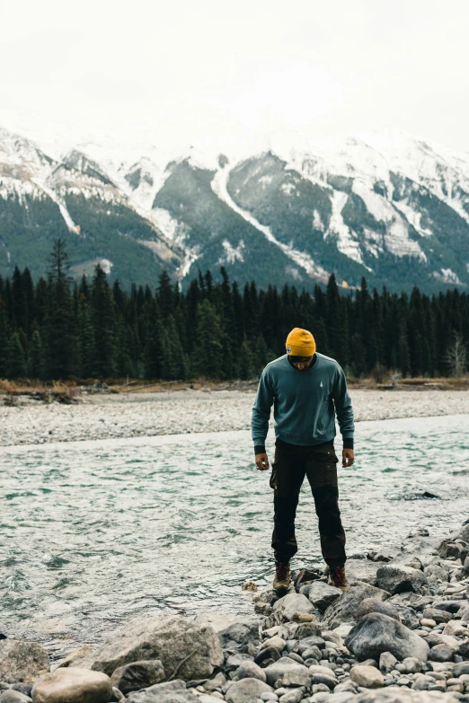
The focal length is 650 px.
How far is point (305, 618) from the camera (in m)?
6.129
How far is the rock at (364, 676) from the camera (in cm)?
460.2
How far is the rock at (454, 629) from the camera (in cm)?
543.8
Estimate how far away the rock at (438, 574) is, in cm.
733.2
